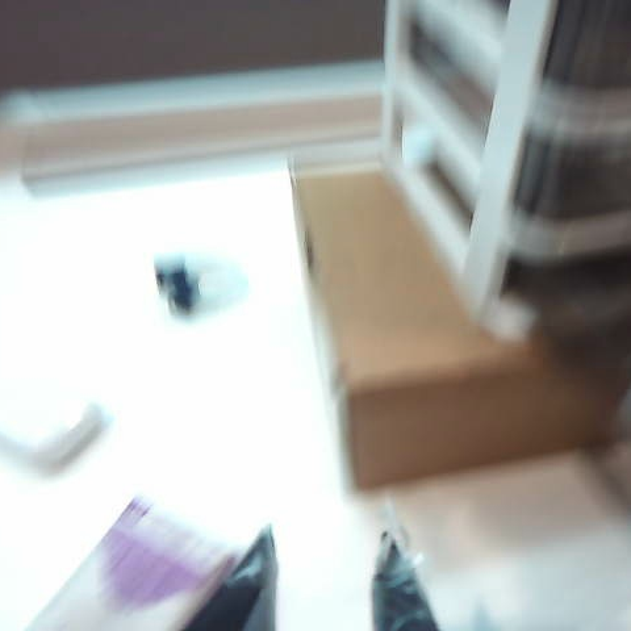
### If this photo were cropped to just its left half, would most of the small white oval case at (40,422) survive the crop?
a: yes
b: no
a

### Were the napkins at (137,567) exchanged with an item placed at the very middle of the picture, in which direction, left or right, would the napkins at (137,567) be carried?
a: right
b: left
a

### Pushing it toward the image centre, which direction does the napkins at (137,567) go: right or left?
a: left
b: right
b

